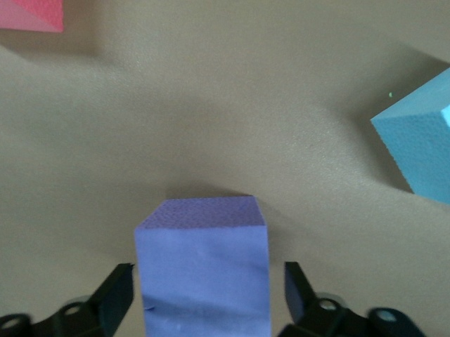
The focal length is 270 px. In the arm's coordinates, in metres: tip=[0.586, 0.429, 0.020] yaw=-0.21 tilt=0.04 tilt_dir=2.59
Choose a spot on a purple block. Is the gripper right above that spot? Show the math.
Purple block: pixel (202, 263)
Where the gripper would land: (208, 268)
Offset right in the picture ≈ 0.002 m
Offset up in the picture ≈ 0.023 m
Picture right, in the arm's axes = (cos(yaw), sin(yaw)) = (cos(-0.21), sin(-0.21)) = (0.978, -0.208)
Picture up, in the arm's axes = (-sin(yaw), cos(yaw)) = (0.208, 0.978)
Move = offset right * picture right + offset up * picture up = 0.002 * (0.978, -0.208) + 0.023 * (0.208, 0.978) = (0.007, 0.022) m
Goal = tip + move = (0.586, 0.429) + (0.007, 0.022) = (0.593, 0.451) m
Length of the move = sqrt(0.007^2 + 0.022^2) = 0.023 m
Lined up (within 0.02 m)? 0.023 >= 0.02, so no
